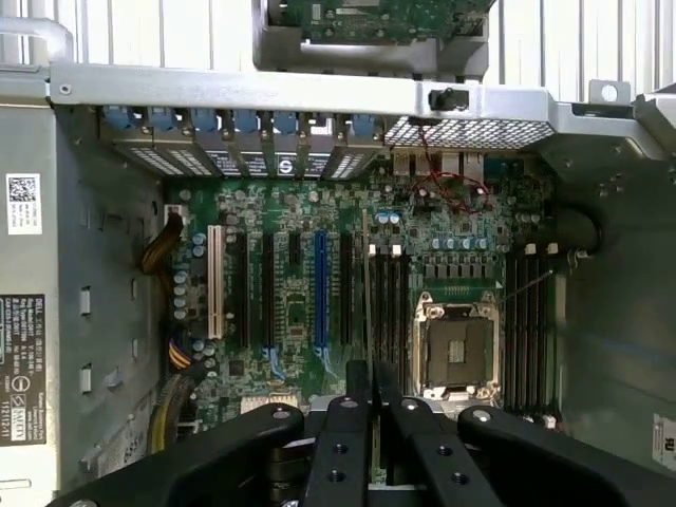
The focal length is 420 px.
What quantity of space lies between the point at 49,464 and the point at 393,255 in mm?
249

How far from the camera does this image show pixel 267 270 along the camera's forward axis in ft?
1.087

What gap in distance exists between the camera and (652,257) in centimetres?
27.0

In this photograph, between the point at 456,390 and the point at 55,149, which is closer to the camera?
the point at 55,149

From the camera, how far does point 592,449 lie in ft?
0.279

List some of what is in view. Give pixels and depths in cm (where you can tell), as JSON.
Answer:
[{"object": "CPU socket", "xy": [455, 354], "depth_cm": 35.6}, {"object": "ram", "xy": [368, 285]}]

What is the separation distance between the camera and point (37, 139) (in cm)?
17.6

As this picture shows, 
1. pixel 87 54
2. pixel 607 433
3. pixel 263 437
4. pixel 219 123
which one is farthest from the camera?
pixel 87 54

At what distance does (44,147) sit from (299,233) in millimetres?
190

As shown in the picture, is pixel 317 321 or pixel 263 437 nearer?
pixel 263 437

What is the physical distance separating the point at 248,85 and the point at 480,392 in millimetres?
306

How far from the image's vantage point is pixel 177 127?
0.217m

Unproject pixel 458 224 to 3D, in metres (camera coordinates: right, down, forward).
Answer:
(0.104, -0.029, 0.356)

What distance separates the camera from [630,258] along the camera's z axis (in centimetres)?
28.9

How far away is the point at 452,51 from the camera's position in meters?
0.347

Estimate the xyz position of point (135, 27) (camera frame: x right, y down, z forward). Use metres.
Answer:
(-0.165, -0.189, 0.338)

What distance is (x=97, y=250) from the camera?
21.8cm

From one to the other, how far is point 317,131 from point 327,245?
12.8 cm
